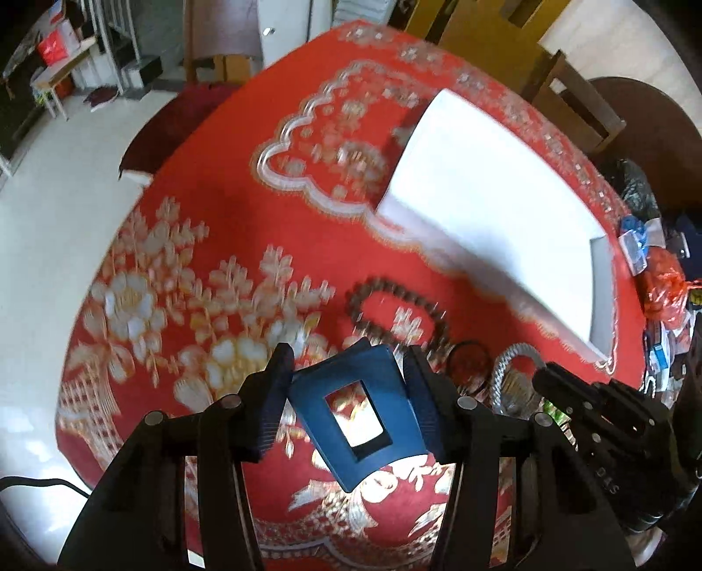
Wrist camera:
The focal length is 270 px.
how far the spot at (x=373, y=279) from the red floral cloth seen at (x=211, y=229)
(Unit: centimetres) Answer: 12.6
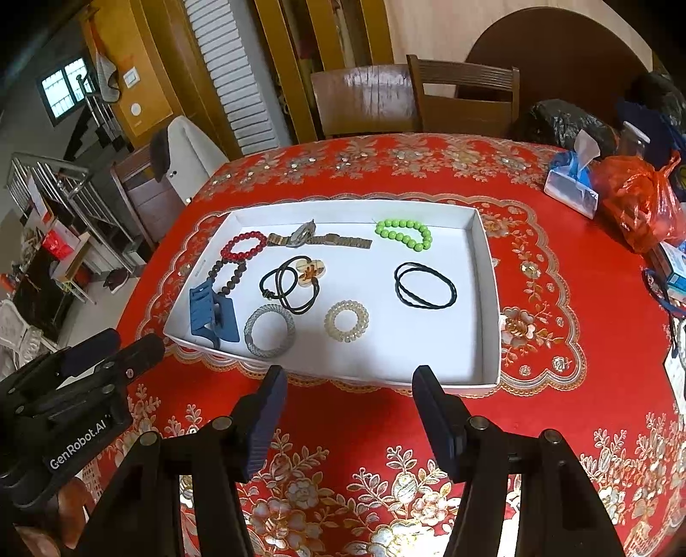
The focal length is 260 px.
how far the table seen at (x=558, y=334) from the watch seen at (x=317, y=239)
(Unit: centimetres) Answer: 29.6
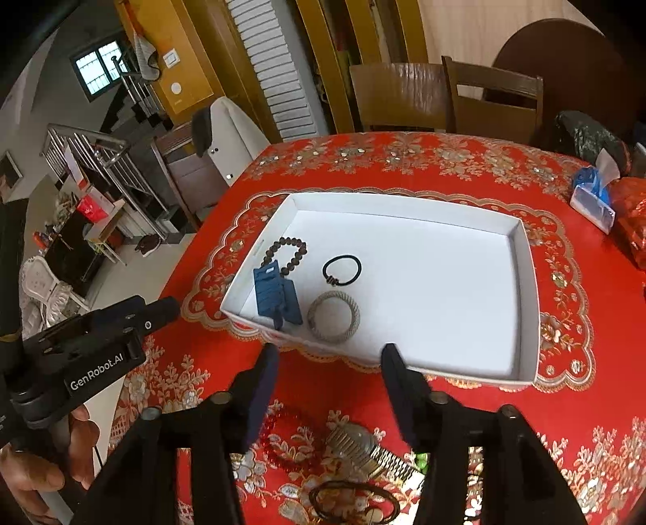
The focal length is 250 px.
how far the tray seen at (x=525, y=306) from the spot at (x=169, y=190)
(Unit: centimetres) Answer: 249.6
